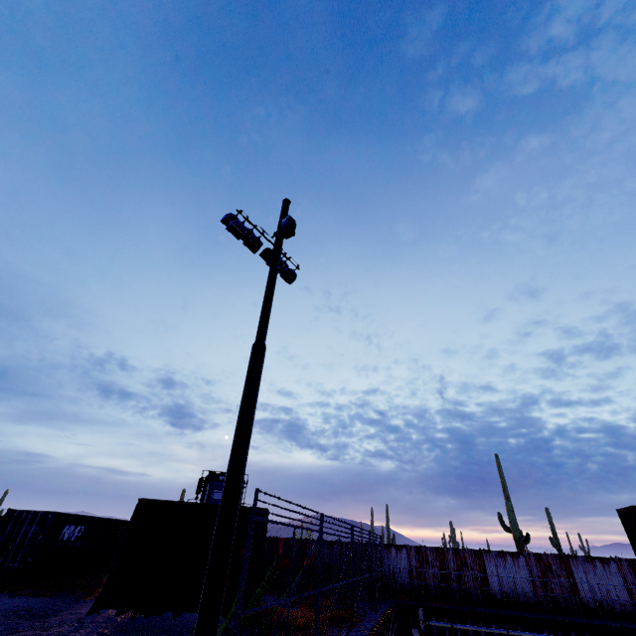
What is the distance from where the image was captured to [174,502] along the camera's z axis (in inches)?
344

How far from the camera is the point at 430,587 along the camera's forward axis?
1705 centimetres

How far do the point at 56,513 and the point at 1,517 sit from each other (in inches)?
158

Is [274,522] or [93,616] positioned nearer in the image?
[274,522]

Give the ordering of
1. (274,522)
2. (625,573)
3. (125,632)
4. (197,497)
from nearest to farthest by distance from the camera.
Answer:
(274,522)
(125,632)
(197,497)
(625,573)

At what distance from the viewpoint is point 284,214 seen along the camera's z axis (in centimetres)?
1033

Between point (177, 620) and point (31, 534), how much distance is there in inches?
351

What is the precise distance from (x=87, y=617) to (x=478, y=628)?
1046cm

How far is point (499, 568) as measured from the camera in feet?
54.8

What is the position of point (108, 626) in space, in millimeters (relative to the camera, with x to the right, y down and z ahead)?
(-5324, 7853, 8094)

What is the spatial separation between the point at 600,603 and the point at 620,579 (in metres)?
1.53

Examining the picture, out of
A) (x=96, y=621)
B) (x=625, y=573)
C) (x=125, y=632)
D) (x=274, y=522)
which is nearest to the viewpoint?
(x=274, y=522)

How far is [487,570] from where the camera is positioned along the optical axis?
16.8m

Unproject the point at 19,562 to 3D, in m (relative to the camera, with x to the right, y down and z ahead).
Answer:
(-11.94, 9.80, 12.72)

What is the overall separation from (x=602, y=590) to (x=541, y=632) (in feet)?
15.0

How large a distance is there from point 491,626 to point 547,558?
5007mm

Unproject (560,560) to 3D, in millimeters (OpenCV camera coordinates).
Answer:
(12428, 12428, 16266)

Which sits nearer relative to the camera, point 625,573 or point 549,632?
point 549,632

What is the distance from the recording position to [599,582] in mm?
15469

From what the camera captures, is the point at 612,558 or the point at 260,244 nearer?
the point at 260,244

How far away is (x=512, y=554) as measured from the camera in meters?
16.9

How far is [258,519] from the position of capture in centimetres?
508

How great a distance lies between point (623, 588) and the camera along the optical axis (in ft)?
49.7
